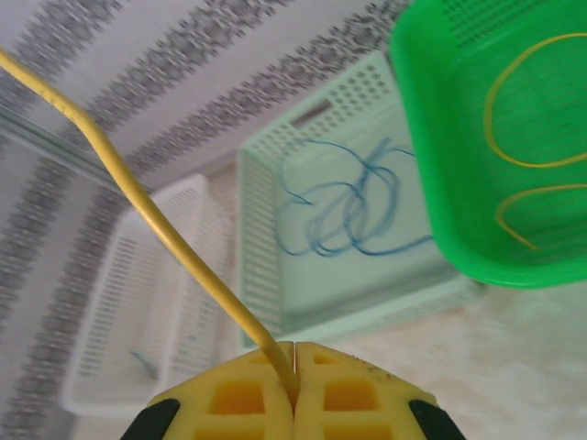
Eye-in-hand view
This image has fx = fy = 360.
Can you measure the point at (210,415) to the point at (127,304)? No need to be exact. Answer in a sentence. The real-world distance between the point at (210,415) and the point at (127,304) is approximately 0.66 meters.
Is the point at (210,415) at less than 0.03 meters from the camera? No
Looking at this photo, would you say the point at (497,148) is nearer to the camera than the point at (127,304)? Yes
the point at (103,312) vs the point at (50,335), which is further away
Answer in a sentence. Measured from the camera, the farther of the point at (103,312) and the point at (50,335) is the point at (50,335).
Tell me how far into the scene the point at (239,109) sits, measured from the camera. No need to be exact. Answer in a sentence. From the lens, the point at (239,109) is about 0.67 meters away.
Please report the distance between the lens and the point at (130,246). No need to be exact. Answer in a sentence. The camera's distance to the point at (130,246) comes out to 0.69 meters.
